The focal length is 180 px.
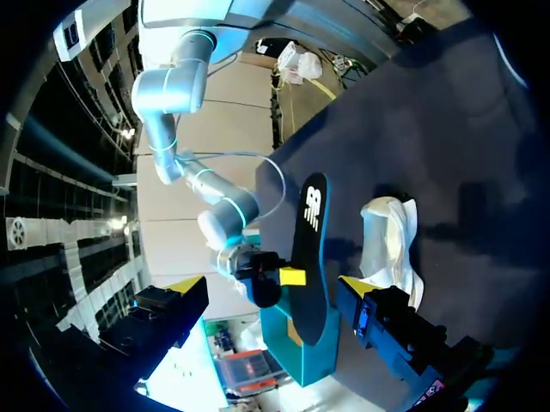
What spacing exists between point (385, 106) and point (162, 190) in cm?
219.5

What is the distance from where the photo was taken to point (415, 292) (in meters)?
0.245

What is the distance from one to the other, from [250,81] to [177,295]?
3.011 metres

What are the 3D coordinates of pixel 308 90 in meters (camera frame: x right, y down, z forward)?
(0.407, -1.380, 1.739)

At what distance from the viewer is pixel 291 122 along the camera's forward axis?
7.023 feet

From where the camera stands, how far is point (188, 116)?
194.7 centimetres

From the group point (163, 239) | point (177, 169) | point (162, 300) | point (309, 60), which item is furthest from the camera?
point (163, 239)

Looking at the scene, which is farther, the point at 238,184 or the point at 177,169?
the point at 238,184

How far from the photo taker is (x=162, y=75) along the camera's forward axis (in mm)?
263

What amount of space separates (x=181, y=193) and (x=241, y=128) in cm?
117.7

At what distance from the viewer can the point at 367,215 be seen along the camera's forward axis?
280 mm

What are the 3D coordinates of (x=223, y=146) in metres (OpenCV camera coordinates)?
(-0.641, -0.825, 2.187)

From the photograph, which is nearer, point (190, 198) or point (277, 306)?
point (277, 306)

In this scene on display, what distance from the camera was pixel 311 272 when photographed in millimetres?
231

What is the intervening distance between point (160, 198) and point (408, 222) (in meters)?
2.248

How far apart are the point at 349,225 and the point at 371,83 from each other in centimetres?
38.9

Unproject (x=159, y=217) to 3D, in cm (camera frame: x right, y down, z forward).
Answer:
(-136.5, 8.8, 187.0)

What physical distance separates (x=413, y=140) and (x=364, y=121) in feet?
0.489

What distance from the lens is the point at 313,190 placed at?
242 mm

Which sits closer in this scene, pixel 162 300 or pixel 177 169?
pixel 162 300

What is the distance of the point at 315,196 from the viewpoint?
0.774 ft

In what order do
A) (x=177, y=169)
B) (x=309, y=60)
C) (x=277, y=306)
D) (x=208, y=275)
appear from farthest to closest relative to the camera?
(x=208, y=275), (x=309, y=60), (x=177, y=169), (x=277, y=306)

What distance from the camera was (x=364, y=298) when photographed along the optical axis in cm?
7.3
